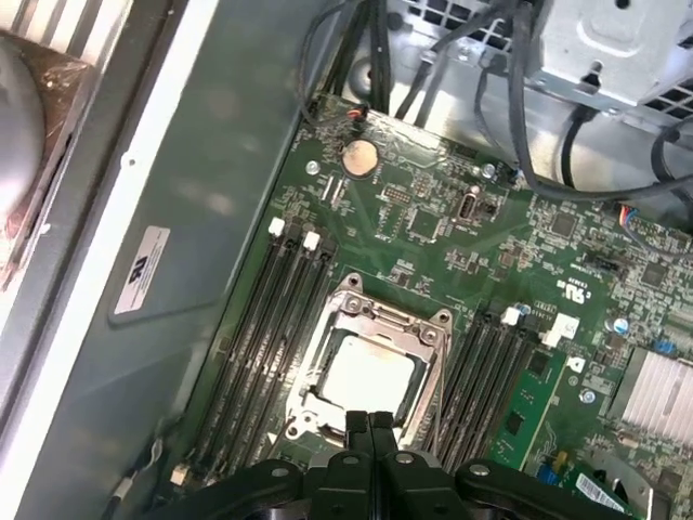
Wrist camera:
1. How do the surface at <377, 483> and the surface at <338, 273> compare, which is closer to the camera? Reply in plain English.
Between the surface at <338, 273> and the surface at <377, 483>, the nearer to the camera turns out to be the surface at <377, 483>.
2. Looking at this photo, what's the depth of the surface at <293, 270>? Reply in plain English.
The surface at <293, 270> sits 0.246 m from the camera.
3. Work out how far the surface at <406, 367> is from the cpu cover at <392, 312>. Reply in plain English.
The segment joining the surface at <406, 367> and the cpu cover at <392, 312> has a length of 0.031 m.
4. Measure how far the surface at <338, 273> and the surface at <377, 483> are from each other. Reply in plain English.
Measured point to point, the surface at <338, 273> and the surface at <377, 483> are 0.147 m apart.
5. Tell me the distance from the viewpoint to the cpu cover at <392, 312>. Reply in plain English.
From where the picture was taken, the cpu cover at <392, 312> is about 0.242 m away.
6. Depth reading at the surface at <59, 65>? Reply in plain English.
The depth of the surface at <59, 65> is 0.271 m.
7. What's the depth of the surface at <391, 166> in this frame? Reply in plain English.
The distance from the camera to the surface at <391, 166> is 0.248 m.
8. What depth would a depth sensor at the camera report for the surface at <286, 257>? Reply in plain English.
The estimated depth of the surface at <286, 257> from the camera is 0.245 m.
